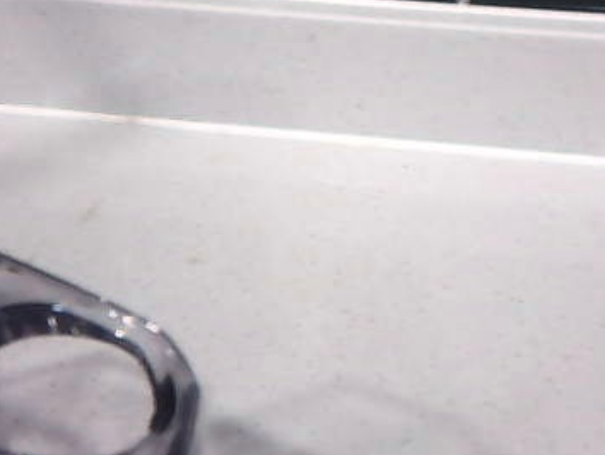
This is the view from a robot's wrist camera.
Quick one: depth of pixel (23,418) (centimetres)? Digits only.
21.0
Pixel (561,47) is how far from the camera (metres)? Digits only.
0.278
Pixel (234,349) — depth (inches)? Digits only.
9.0
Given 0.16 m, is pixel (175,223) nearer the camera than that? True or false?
False
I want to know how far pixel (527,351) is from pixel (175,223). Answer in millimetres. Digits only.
128
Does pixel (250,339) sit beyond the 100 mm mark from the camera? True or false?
True
